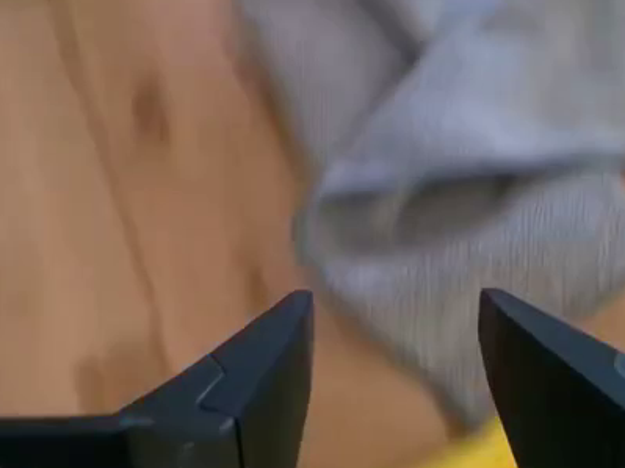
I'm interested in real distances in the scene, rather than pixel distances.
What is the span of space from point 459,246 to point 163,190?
13.4 cm

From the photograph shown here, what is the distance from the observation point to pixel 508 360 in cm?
8.8

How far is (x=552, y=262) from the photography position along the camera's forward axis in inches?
7.77

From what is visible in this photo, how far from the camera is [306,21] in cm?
25.2

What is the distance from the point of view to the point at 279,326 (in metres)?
0.085

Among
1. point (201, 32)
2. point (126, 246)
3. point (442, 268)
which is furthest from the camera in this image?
point (201, 32)

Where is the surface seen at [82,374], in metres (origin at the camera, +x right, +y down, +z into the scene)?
(-0.095, 0.058, 0.218)

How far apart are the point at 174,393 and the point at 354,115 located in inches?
7.37

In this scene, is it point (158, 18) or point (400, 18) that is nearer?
point (400, 18)

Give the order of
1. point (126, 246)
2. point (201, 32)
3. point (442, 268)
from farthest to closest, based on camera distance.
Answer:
point (201, 32) → point (126, 246) → point (442, 268)

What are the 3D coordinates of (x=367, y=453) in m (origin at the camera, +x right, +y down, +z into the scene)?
(0.021, 0.082, 0.190)

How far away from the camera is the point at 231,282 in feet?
0.717

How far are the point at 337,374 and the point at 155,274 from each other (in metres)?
0.090

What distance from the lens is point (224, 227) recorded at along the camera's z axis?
0.744 ft

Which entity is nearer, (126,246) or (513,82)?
(513,82)

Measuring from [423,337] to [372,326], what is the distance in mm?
21

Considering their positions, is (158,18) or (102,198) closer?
(102,198)

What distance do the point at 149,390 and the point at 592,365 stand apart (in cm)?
18.3

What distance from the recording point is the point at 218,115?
24.4 centimetres

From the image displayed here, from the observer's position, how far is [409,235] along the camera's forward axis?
0.692ft

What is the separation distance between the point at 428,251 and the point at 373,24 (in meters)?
0.116

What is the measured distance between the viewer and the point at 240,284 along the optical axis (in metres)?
0.218

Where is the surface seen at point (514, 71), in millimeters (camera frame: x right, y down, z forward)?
(86, -69, 208)
